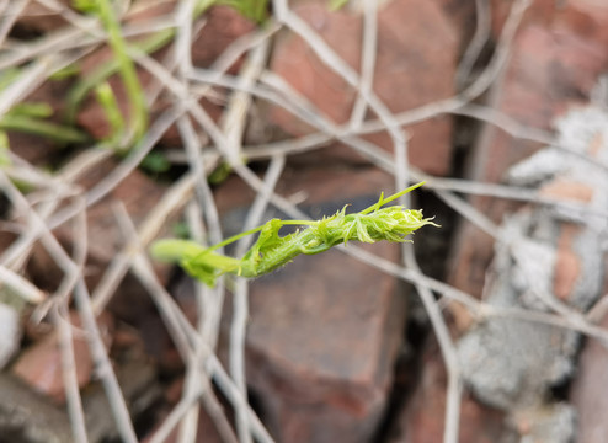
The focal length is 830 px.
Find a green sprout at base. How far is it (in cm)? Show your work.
Location: (294, 243)
Edge pixels: (156, 257), (430, 220)
Span in the image = √((430 − 156)² + (257 − 220)²) = 276 px
Actual span ≈ 7.5 cm
Distance from the camera = focal length × actual span ÷ span in the image = 830 × 7.5 ÷ 276 = 22.6 cm
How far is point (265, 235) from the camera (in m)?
0.229
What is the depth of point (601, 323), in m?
0.327
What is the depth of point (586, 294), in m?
0.334
